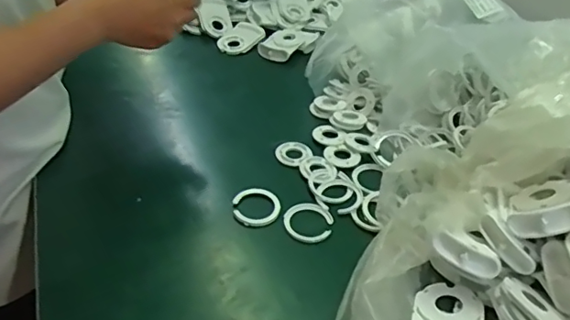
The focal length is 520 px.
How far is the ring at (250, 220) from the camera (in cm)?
55.8
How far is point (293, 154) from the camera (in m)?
0.637
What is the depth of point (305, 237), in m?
0.542
